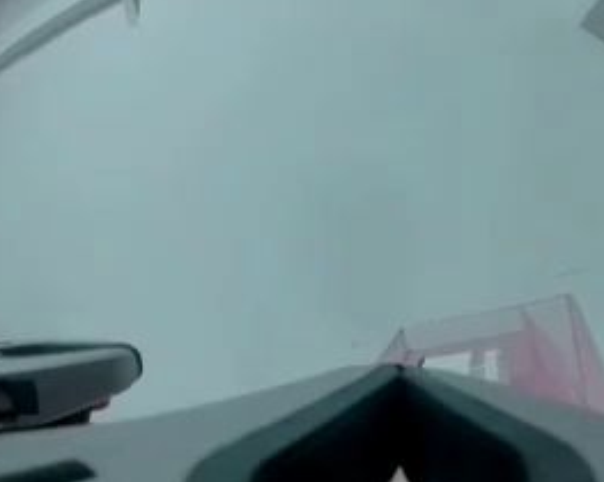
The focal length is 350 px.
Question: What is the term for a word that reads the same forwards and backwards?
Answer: A palindrome.

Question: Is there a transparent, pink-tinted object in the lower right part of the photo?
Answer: Yes, a transparent object with a pink tint is visible there.

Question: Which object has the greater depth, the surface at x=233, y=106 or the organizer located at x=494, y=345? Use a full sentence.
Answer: Of the two, the surface at x=233, y=106 and the organizer located at x=494, y=345, the farther is the surface at x=233, y=106.

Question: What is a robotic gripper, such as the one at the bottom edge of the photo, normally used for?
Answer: A robotic gripper is normally used for grasping and moving objects.

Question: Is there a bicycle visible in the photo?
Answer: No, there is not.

